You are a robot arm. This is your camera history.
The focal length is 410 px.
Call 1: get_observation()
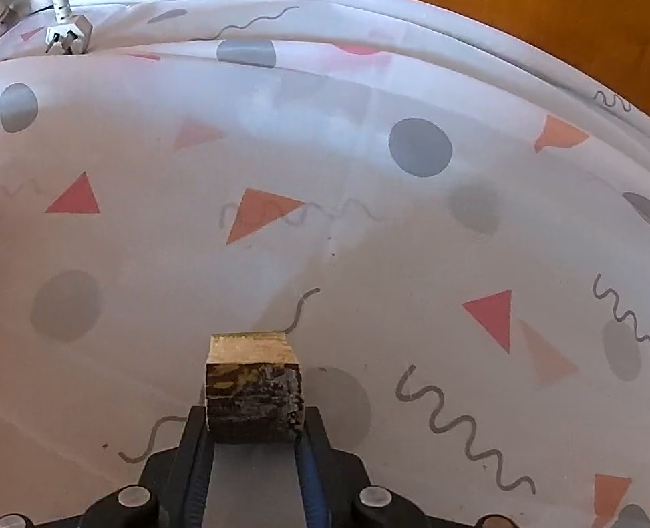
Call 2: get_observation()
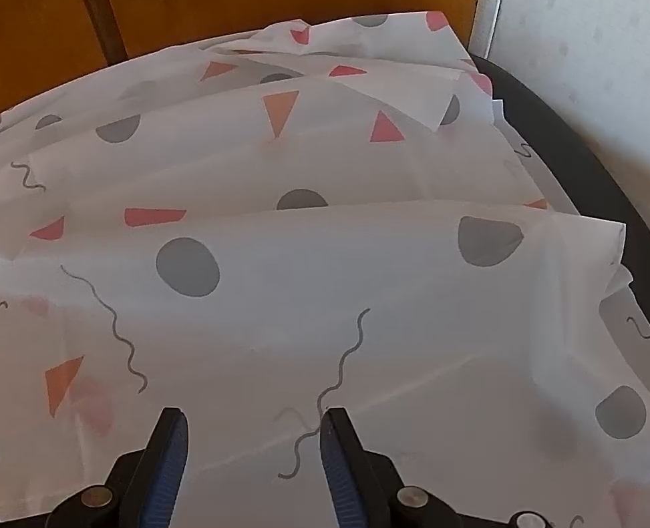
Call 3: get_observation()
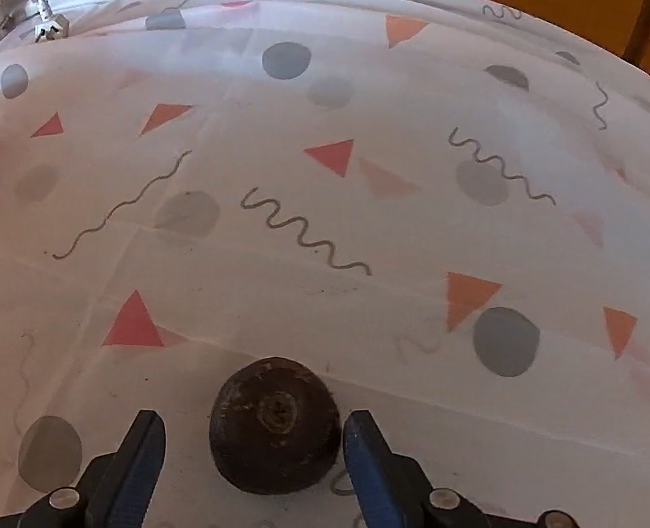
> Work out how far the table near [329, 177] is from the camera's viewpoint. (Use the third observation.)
About 19.7 centimetres
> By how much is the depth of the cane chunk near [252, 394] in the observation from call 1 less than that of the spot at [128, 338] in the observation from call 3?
4.6 centimetres
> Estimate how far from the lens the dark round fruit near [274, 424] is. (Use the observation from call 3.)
About 11.6 centimetres
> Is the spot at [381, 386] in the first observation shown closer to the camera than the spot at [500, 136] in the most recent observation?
Yes
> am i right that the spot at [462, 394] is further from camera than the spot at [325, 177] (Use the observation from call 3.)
No
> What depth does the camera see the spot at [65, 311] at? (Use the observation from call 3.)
About 15.1 centimetres
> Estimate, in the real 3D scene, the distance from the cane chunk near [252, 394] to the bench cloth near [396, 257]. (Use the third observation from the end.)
About 8.6 centimetres
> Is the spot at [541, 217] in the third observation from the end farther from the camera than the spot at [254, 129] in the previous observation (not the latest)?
No
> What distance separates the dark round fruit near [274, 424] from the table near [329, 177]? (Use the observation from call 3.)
About 12.2 centimetres
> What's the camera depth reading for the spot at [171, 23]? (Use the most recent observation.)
About 23.9 centimetres
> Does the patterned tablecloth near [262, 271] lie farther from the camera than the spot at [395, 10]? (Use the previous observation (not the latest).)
No
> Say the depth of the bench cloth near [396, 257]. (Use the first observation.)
About 16.3 centimetres
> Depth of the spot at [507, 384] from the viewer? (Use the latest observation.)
About 14.6 centimetres
